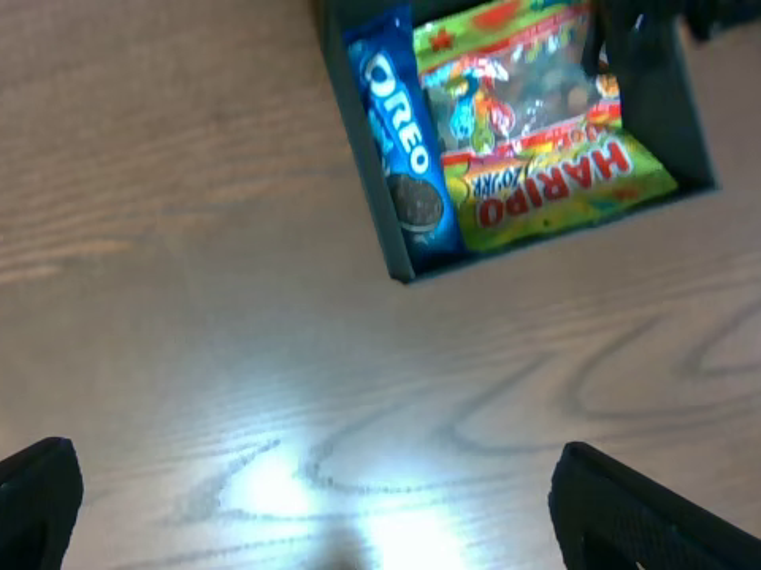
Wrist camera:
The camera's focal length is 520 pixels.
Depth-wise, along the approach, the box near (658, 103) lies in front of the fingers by 276 mm.
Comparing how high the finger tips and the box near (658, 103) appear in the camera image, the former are lower.
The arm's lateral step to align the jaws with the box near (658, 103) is 223 mm right.
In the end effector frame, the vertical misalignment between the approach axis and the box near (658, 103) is 33 mm up.
